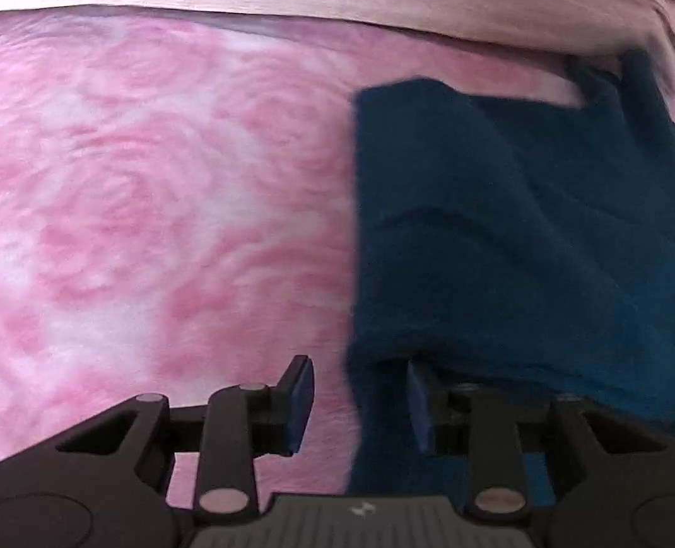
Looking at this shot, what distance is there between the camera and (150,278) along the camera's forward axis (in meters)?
0.21

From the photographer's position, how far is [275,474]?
0.559 feet

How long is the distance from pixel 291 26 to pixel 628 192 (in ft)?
0.93

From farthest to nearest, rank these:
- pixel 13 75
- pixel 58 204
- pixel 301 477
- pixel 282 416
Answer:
pixel 13 75 > pixel 58 204 > pixel 301 477 > pixel 282 416

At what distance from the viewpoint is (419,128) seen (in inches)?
9.00

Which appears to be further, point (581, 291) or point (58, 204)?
point (58, 204)

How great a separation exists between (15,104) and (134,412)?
0.29 meters

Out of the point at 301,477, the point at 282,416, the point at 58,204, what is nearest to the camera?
the point at 282,416

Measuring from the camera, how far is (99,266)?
0.683 feet

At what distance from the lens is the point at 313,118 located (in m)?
0.29

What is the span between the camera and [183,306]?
0.20 m

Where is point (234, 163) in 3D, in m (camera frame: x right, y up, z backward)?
(-0.058, 0.062, -0.257)

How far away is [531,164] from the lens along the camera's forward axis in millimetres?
270

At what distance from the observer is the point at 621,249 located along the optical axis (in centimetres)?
23.1

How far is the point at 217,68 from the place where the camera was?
30.4 centimetres

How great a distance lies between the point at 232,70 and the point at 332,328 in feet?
0.67

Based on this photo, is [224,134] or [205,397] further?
[224,134]

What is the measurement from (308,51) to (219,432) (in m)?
0.31

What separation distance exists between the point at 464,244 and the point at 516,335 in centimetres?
4.2

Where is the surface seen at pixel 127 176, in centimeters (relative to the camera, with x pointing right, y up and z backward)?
(-11.8, 5.3, -24.0)

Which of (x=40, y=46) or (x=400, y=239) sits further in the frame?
(x=40, y=46)

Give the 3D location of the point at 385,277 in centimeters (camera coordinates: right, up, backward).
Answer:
(1.9, -0.1, -18.2)
